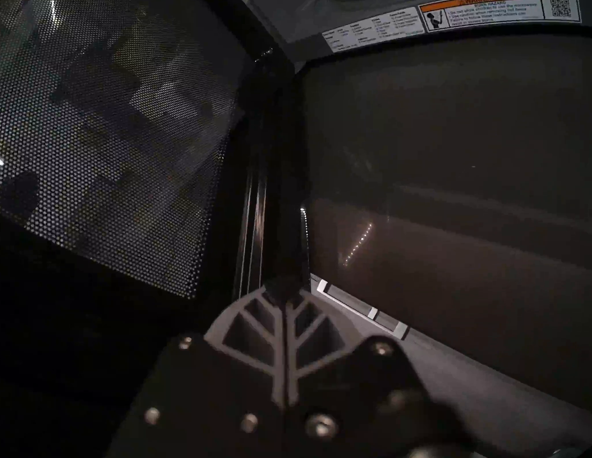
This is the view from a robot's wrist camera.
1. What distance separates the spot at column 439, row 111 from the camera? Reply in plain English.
20cm from the camera.
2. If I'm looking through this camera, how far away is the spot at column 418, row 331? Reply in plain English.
The spot at column 418, row 331 sits about 15cm away.
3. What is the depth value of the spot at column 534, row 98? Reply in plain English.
About 16cm from the camera.
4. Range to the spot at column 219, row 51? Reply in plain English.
Its depth is about 30cm.
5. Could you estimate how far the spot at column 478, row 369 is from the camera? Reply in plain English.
That's 12cm.
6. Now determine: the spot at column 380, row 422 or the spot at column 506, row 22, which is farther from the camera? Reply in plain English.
The spot at column 506, row 22 is deeper.
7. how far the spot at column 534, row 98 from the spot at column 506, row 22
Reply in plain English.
Estimated: 8cm.
